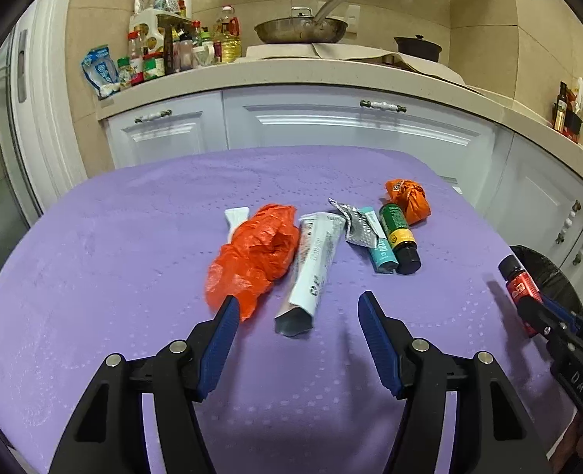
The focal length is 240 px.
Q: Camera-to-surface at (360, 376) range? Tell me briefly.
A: Looks like 4.7 inches.
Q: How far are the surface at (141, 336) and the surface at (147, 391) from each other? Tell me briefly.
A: Best guess: 3.7 inches.
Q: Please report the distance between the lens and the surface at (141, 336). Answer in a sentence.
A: I'd say 5.4 inches.
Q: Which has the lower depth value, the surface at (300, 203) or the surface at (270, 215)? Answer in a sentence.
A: The nearer one is the surface at (270, 215).
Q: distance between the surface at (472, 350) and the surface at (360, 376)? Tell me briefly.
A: Roughly 3.5 inches in a straight line.
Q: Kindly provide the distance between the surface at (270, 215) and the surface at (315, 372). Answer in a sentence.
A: It comes to 4.5 inches.
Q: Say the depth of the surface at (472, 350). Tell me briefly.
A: Looks like 4.7 inches.
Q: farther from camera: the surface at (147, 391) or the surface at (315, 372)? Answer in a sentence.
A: The surface at (315, 372) is the more distant one.
